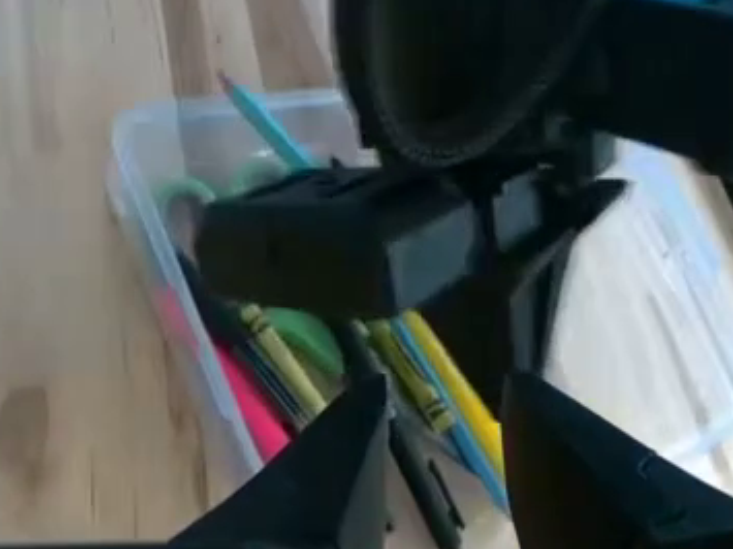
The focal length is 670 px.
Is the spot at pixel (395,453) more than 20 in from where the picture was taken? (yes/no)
No.
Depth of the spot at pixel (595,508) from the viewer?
Approx. 2.6 in.
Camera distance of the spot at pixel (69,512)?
Approx. 8.1 in.
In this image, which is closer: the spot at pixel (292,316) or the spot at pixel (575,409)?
The spot at pixel (575,409).
